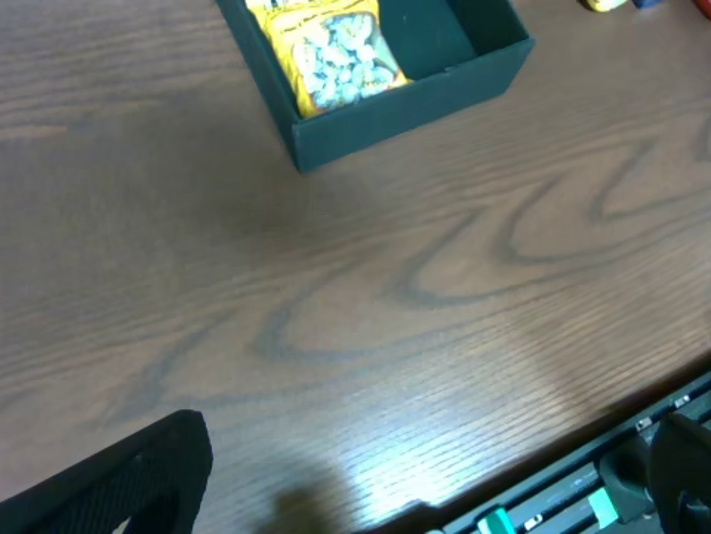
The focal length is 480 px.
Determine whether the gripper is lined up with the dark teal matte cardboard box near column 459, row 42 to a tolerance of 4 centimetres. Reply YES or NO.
NO
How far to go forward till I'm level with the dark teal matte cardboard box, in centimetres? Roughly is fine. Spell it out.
Forty-two centimetres
